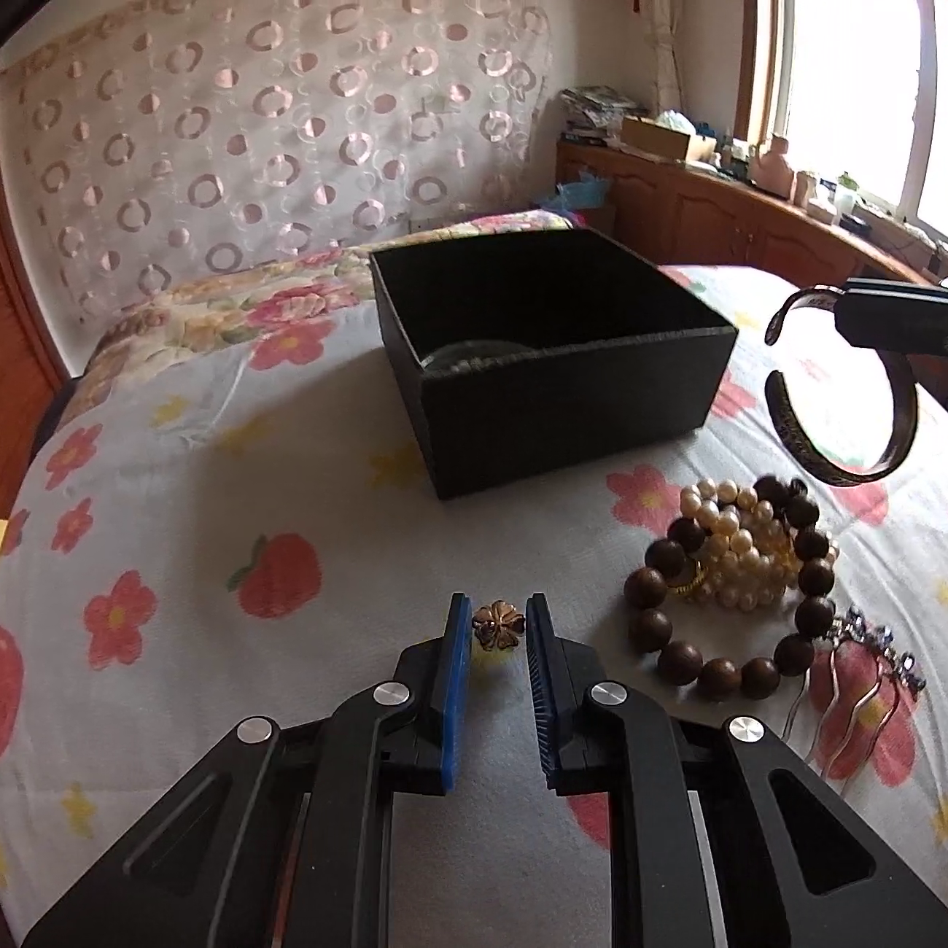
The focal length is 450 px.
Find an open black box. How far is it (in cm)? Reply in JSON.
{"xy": [574, 394], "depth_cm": 14.8}
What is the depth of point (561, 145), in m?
1.65
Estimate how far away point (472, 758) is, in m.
0.11
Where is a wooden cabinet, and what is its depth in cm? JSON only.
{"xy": [756, 219], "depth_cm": 105.5}
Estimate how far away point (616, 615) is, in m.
0.14
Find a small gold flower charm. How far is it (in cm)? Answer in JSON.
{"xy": [499, 624], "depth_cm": 12.5}
